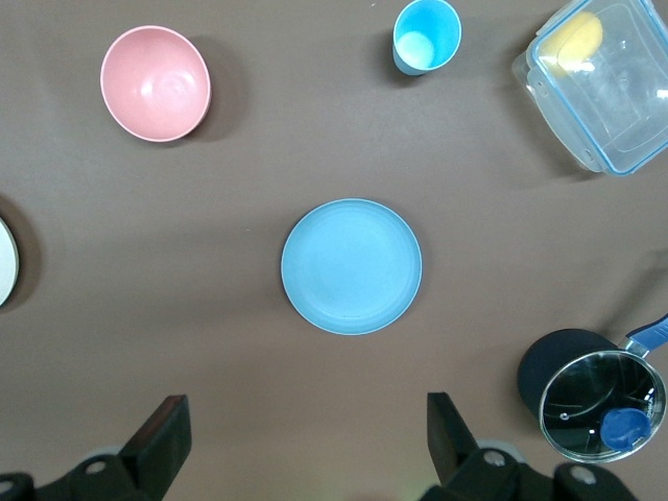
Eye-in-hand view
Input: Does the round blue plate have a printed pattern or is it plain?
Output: plain, solid blue
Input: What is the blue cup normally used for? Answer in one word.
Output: drinking
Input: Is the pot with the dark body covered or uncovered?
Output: covered with a lid
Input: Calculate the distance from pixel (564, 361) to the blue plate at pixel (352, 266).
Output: 31.7cm
